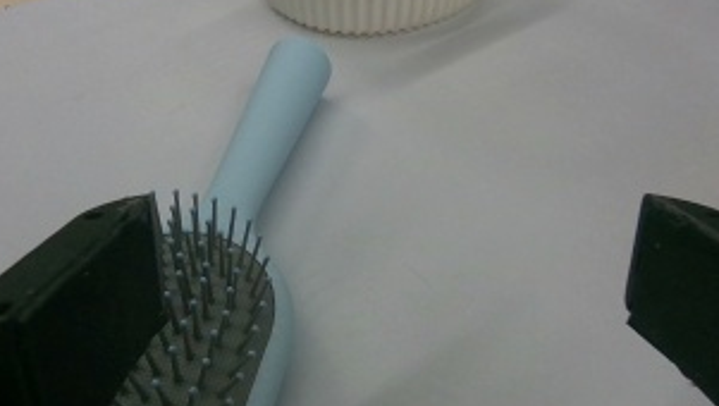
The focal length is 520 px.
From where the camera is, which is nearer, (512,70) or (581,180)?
(581,180)

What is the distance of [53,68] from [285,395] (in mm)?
219

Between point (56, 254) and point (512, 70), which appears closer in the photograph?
point (56, 254)

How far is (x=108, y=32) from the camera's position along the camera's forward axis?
11.50 inches

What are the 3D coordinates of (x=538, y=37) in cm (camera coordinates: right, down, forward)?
(10.4, -9.7, 29.8)

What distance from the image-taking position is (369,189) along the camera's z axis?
0.211 m

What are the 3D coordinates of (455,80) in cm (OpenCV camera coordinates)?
(4.9, -6.4, 26.6)

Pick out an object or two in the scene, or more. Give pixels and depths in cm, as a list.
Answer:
- brush handle (273, 127): 21.3 cm

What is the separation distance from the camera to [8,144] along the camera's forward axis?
0.224m

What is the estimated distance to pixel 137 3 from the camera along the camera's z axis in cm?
31.7

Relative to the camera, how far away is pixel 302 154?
0.224m

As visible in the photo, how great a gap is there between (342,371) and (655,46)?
10.38 inches

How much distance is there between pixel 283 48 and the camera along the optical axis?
0.785 ft

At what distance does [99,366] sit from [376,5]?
24.1cm

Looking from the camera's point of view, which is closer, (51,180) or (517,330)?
(517,330)

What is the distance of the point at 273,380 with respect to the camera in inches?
5.89

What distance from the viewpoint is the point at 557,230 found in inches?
7.86

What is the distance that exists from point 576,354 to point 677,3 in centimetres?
28.1
